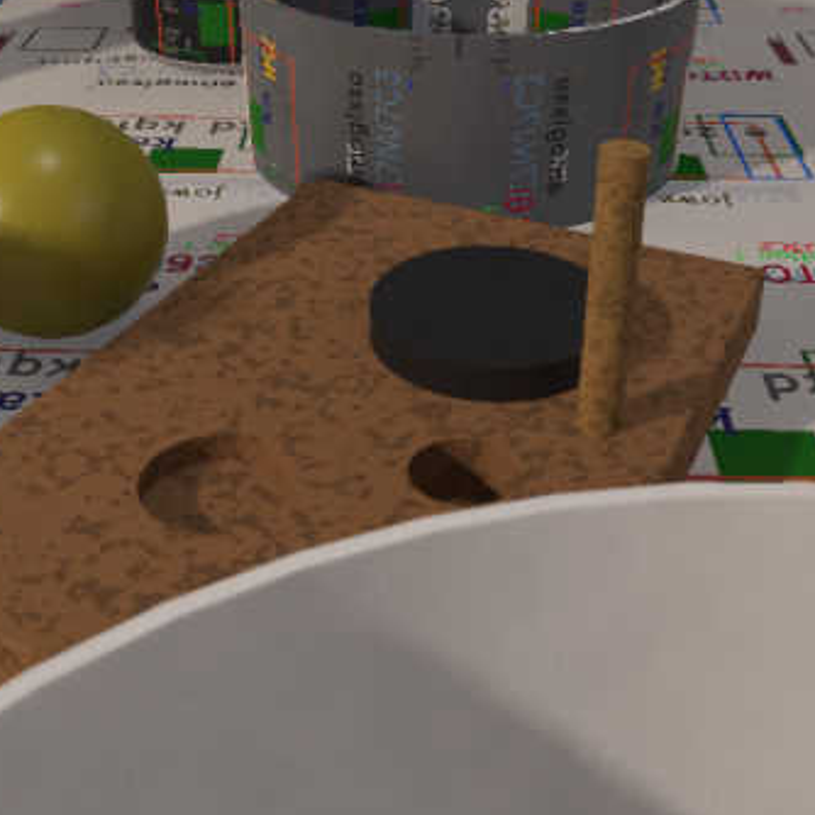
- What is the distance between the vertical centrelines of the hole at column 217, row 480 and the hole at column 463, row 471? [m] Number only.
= 0.047
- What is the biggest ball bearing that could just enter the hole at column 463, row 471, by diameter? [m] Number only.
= 0.021
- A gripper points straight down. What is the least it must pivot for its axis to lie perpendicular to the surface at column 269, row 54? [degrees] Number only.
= 89
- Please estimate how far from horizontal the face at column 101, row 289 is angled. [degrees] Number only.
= 77
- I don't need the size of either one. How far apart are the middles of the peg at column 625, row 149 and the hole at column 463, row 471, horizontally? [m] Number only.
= 0.032
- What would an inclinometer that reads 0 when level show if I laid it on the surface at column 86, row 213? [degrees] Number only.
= 64
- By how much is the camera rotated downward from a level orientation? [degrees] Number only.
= 34
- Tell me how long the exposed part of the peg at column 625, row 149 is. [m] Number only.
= 0.060
